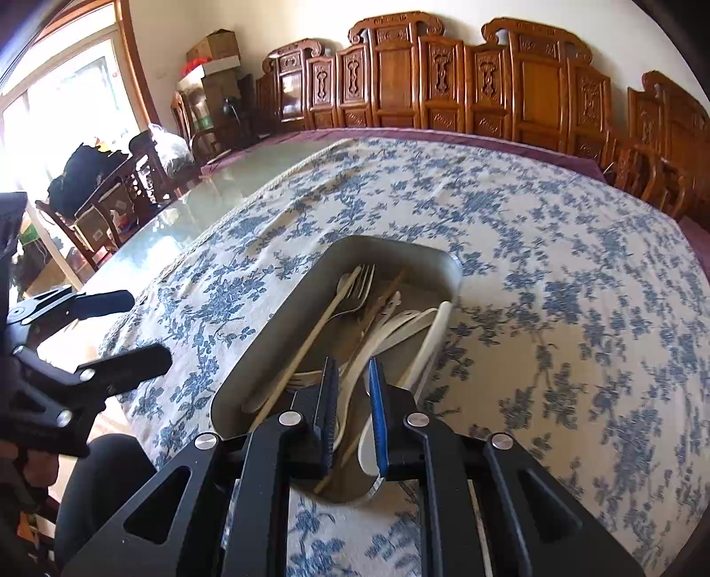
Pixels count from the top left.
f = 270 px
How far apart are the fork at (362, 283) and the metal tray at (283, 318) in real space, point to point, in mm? 91 millimetres
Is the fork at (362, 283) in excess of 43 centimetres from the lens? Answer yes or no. no
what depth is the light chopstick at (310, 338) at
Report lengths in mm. 224 millimetres
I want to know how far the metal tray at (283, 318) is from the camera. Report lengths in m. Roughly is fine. 0.21 metres
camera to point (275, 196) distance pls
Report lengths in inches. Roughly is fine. 19 inches
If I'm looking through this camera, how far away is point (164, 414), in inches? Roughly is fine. 8 inches
